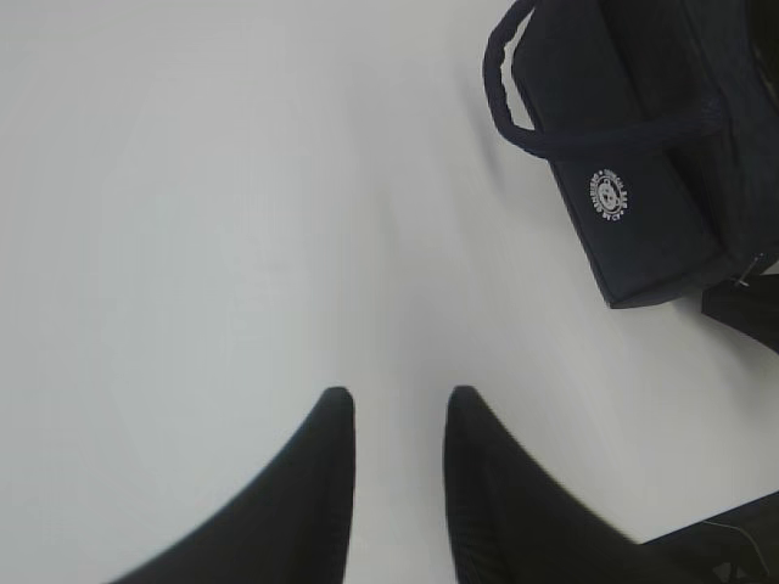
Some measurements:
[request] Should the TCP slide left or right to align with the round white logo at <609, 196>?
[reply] right
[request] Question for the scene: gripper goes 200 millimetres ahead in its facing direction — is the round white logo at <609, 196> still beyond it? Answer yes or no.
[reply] Yes.
